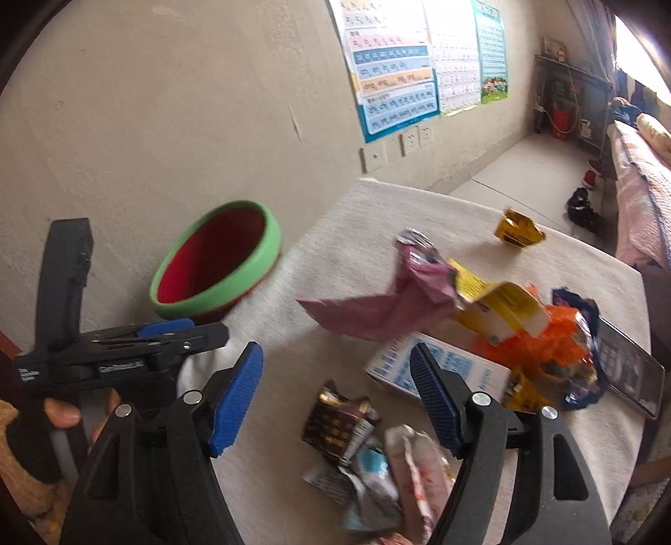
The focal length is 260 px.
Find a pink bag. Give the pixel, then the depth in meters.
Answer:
(386, 302), 0.193 meters

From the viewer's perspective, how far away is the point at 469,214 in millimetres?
324

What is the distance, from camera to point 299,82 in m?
0.45

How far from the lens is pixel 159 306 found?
11.55 inches

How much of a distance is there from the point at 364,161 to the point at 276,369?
656 millimetres

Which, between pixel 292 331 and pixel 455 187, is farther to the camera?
pixel 455 187

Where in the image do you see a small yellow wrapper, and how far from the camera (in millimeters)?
[518,231], 251 millimeters

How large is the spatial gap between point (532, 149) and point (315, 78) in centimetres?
165.3

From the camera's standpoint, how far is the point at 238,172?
51.0 cm

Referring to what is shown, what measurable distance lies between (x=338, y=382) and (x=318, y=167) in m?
0.56

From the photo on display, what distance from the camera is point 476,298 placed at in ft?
0.64

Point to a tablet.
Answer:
[629, 369]

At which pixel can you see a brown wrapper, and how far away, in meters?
[336, 419], 0.173 meters

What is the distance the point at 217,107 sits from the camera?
393 mm

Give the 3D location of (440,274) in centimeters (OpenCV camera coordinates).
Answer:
(6.7, -0.5, 15.6)

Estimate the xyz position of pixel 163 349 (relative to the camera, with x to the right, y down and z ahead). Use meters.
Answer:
(-0.097, 0.038, 0.118)

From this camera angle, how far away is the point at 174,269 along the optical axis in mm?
417

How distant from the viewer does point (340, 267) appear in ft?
1.04

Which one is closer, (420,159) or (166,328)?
(166,328)

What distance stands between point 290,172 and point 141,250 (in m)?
0.40
